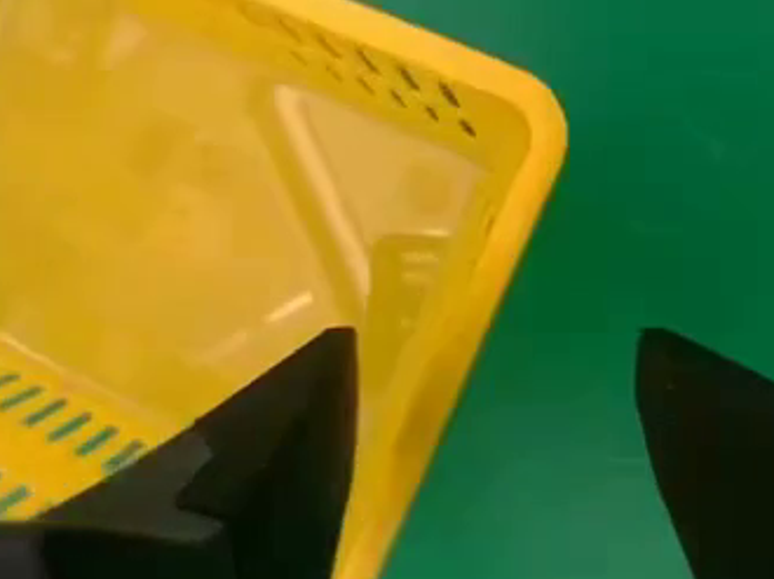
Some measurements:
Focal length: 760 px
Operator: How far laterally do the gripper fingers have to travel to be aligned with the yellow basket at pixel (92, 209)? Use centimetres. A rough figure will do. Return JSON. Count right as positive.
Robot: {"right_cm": -9}
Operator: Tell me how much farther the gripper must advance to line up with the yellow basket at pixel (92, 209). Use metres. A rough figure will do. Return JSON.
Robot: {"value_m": 0.07}
